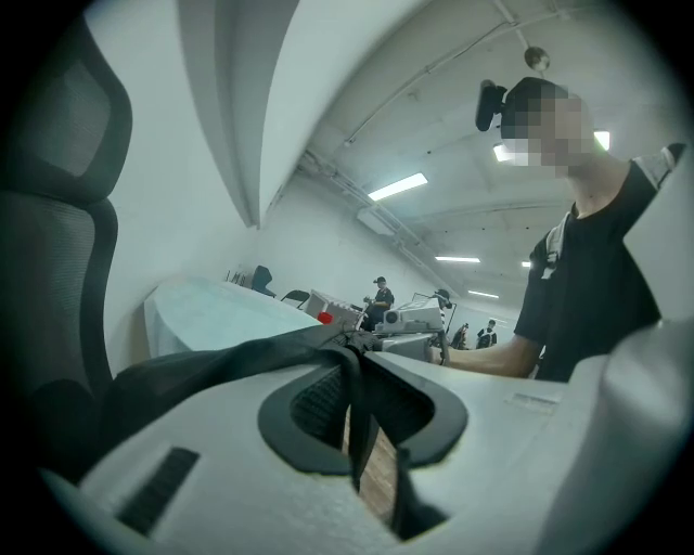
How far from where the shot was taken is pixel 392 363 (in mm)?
88

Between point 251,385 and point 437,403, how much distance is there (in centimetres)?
8.1

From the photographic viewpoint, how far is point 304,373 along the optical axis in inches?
3.13

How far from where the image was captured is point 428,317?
8.71 inches

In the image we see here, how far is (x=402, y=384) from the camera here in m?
0.070

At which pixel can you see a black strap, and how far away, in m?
[355, 417], 0.090 m

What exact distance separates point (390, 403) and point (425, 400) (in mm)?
29

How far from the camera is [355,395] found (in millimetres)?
91

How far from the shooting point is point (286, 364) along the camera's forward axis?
3.46 inches

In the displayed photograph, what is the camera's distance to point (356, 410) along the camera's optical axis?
0.298 ft

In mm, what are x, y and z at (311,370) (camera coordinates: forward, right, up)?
(84, -21, -53)

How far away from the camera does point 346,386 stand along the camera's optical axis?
92mm

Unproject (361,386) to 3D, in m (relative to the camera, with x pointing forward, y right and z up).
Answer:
(0.095, 0.008, -0.072)
